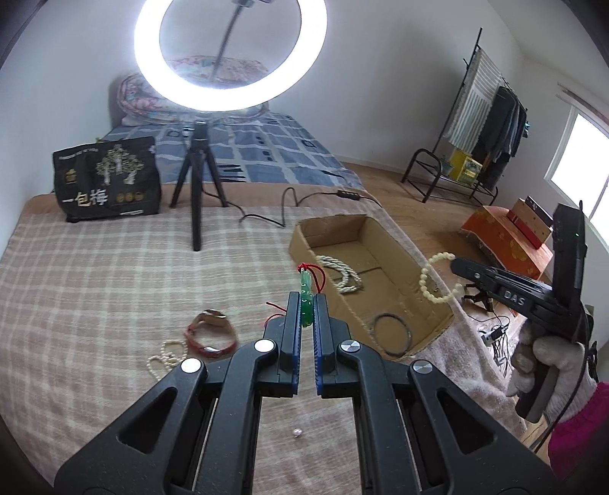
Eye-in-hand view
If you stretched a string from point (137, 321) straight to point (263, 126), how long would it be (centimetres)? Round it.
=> approx. 104 cm
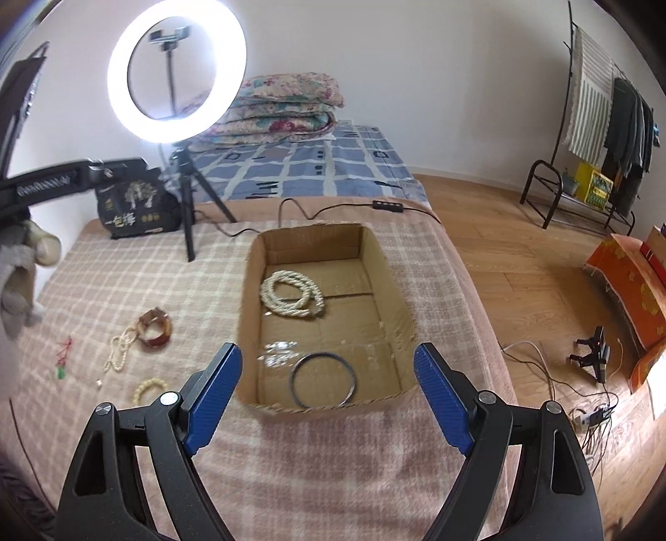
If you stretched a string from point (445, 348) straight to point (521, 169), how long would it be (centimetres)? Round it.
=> approx. 194 cm
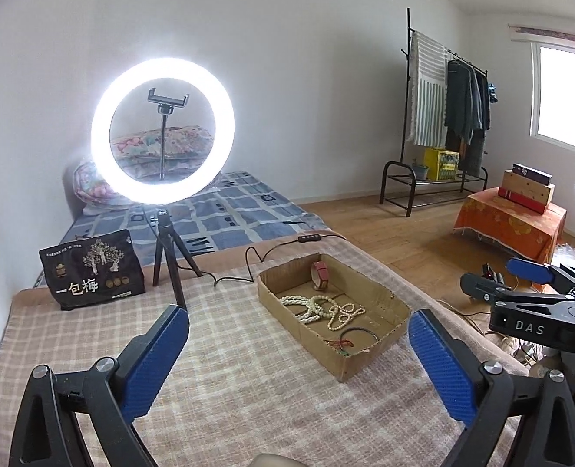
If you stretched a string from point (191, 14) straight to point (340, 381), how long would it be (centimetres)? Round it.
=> approx. 188 cm
